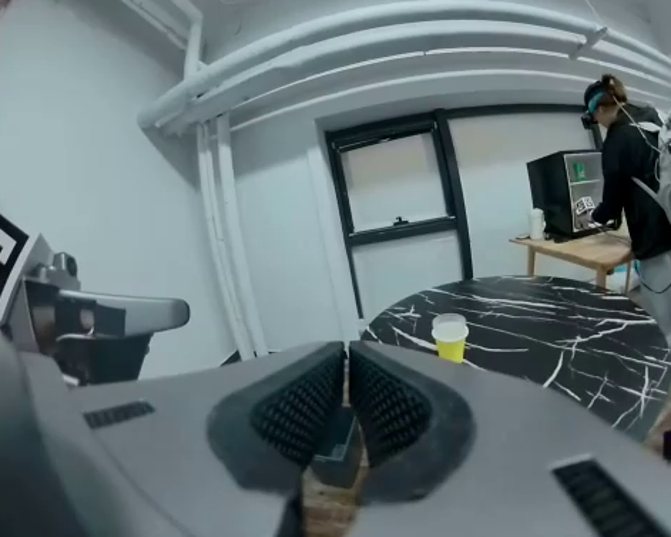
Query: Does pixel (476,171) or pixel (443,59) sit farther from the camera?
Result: pixel (476,171)
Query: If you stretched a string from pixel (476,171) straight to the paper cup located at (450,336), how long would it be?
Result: 1.57 meters
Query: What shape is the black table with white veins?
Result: Round
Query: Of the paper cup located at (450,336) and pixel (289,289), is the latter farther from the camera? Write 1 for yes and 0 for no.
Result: 1
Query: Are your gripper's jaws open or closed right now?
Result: The gripper is closed or very nearly so, with its two fingertips together.
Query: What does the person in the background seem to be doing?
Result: Handling something at a small black cabinet
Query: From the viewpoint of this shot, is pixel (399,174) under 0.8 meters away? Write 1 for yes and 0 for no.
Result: 0
